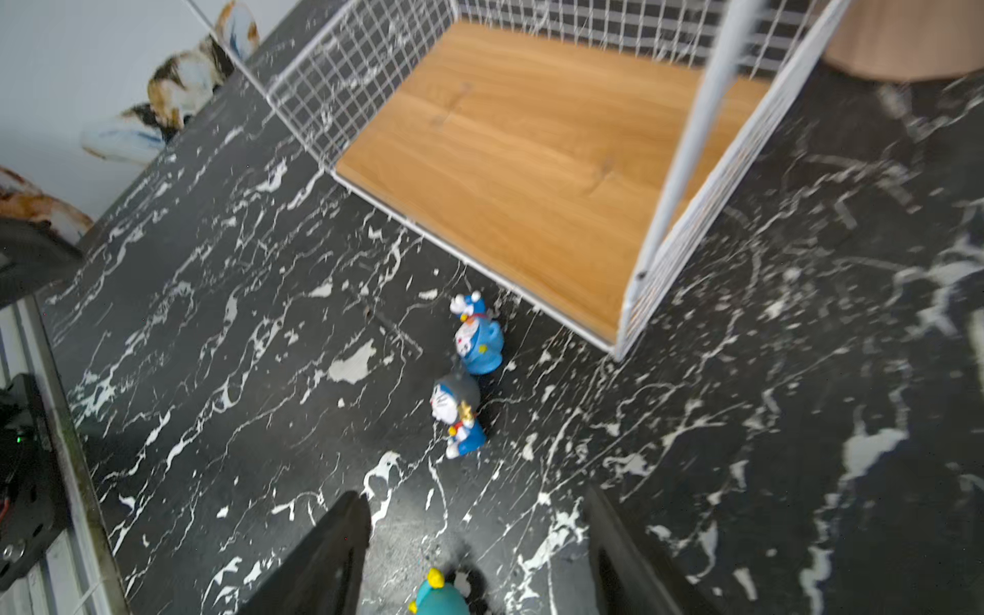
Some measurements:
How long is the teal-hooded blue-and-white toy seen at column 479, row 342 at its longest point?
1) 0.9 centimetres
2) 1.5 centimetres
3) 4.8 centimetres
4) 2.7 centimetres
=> 3
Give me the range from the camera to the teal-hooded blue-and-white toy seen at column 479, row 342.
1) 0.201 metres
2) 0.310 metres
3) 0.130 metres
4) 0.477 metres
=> 1
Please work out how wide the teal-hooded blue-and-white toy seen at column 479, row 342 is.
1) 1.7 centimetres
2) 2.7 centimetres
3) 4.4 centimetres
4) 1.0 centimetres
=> 2
